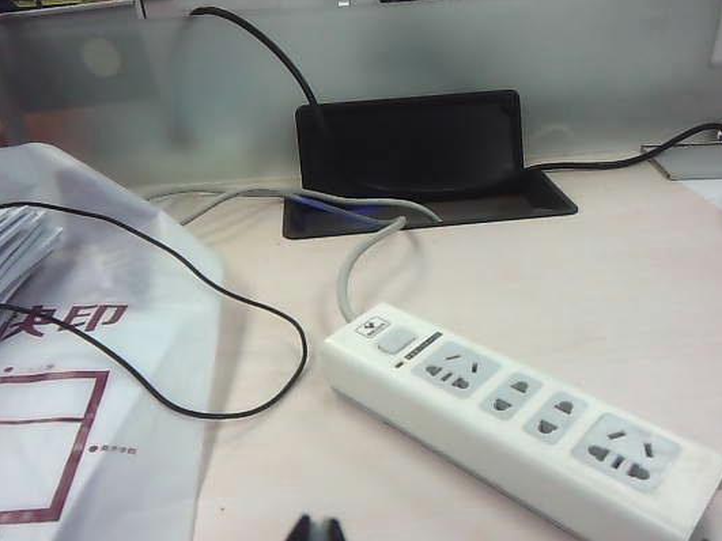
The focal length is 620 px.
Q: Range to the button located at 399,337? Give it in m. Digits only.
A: 0.337
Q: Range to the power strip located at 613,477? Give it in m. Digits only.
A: 0.246
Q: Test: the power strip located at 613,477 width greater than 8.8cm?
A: No.
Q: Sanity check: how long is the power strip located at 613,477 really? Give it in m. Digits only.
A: 0.193
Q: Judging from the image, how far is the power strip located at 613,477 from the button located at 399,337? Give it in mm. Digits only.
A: 131
